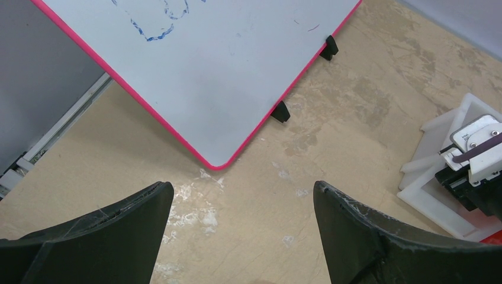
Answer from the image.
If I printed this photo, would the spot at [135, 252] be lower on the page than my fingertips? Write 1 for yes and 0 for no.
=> 1
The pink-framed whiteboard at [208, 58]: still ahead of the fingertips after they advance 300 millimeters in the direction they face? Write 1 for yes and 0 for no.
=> 0
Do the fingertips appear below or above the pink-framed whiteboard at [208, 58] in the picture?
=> below
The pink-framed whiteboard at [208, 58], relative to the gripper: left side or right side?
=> left
